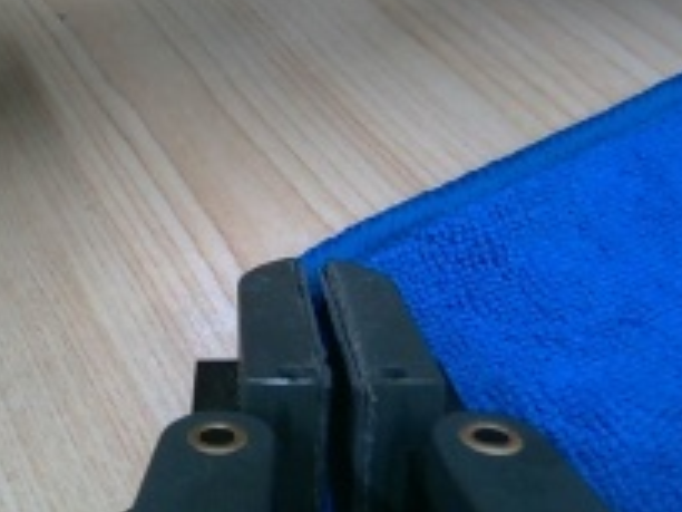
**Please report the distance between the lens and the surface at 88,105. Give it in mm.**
165 mm

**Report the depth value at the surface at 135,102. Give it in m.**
0.166 m

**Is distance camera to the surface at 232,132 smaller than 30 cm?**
yes

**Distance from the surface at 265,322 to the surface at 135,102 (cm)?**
9.8 cm

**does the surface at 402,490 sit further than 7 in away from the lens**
no

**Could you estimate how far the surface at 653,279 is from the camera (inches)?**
4.8 in

